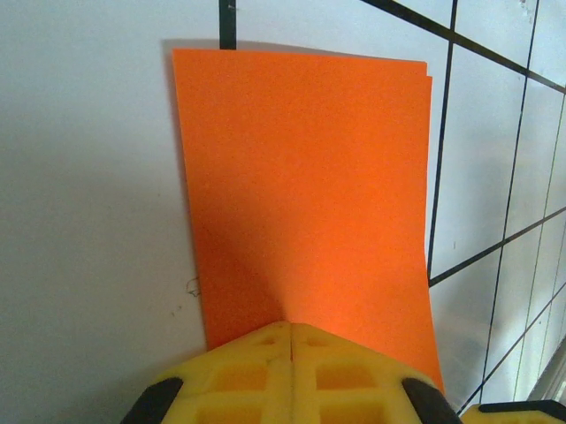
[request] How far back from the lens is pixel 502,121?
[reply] Roughly 181 mm.
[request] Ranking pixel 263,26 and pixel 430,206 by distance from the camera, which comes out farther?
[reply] It would be pixel 430,206.
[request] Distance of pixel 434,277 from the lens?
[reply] 155 mm from the camera.
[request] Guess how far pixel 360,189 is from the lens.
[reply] Approximately 106 mm.
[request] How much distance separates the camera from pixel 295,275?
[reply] The depth is 93 mm.
